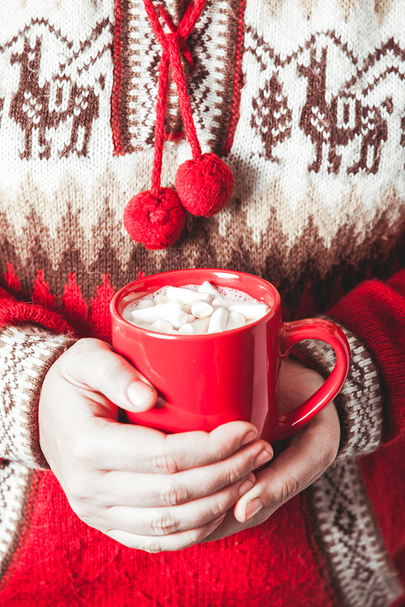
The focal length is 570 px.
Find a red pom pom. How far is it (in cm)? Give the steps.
Position in the image: (204, 184)
Endpoints: (198, 214), (211, 154)
Size in pixels = sqrt((211 - 198)**2 + (214 - 154)**2) = 61 px
Actual size ~ 3.6 cm
Depth = focal length * actual size / size in pixels = 570 * 3.6 / 61 = 33.6 cm
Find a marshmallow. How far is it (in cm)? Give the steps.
Position in the image: (155, 312)
Endpoints: (133, 317), (179, 307)
Size in pixels = sqrt((179 - 133)**2 + (317 - 307)**2) = 47 px
Actual size ~ 2.3 cm
Depth = focal length * actual size / size in pixels = 570 * 2.3 / 47 = 27.9 cm
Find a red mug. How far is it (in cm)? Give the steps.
Position in the image: (223, 362)
Endpoints: (112, 341), (343, 383)
Size in pixels = sqrt((343 - 112)**2 + (383 - 341)**2) = 235 px
Actual size ~ 10.9 cm
Depth = focal length * actual size / size in pixels = 570 * 10.9 / 235 = 26.4 cm
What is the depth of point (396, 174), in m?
0.391
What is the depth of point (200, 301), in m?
0.282
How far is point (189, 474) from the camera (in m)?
0.270
